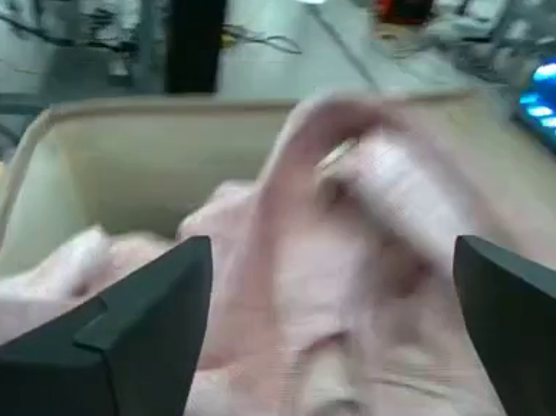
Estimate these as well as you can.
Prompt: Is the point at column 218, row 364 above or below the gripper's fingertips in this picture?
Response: Below.

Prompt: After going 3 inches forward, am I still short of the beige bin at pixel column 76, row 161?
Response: Yep.

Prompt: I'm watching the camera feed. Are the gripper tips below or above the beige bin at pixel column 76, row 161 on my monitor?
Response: Below.

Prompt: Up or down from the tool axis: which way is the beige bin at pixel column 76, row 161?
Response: down

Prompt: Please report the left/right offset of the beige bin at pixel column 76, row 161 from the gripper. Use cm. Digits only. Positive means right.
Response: -15.0

